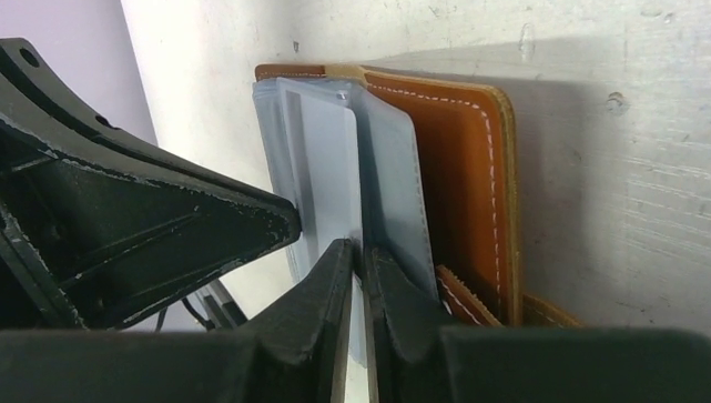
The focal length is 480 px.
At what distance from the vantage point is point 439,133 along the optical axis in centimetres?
11.0

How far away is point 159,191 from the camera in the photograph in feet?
0.538

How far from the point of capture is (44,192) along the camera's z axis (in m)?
0.155

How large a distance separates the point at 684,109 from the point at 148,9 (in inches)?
19.20

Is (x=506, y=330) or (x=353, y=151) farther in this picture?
(x=353, y=151)

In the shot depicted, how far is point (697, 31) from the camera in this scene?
66 millimetres

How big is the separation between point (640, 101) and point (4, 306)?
17.8 cm

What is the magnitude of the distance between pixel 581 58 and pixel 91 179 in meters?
0.146

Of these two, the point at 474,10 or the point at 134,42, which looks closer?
the point at 474,10

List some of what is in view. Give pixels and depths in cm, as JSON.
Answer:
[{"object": "card holder", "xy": [466, 170], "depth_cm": 10.4}]

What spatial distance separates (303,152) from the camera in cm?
17.0

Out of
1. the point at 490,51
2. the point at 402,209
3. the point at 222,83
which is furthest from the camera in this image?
the point at 222,83

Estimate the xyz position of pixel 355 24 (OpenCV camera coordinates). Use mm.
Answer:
(0, -53, 144)

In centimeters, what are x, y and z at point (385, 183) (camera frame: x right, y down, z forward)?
(0.8, -0.5, 12.8)

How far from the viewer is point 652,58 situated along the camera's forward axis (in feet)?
0.237

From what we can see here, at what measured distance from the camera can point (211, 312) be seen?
55.4cm

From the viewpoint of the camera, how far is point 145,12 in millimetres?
476

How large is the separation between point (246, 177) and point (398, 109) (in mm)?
202
